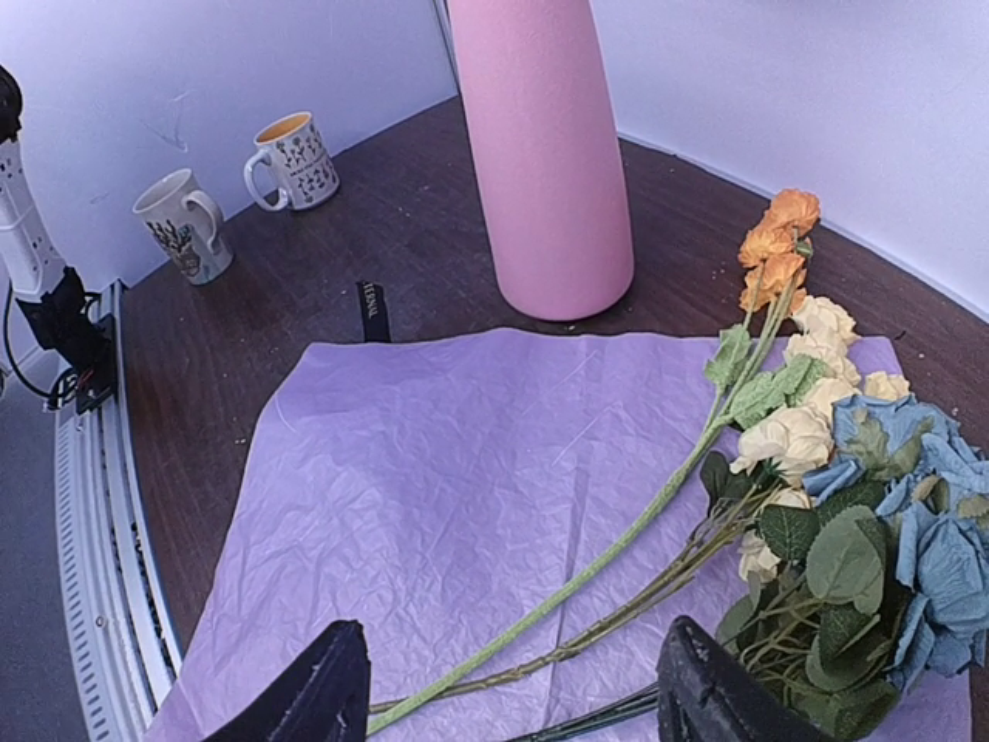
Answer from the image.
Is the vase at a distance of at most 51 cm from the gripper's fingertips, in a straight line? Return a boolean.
true
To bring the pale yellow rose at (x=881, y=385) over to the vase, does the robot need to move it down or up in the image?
up
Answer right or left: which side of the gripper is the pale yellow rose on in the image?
right
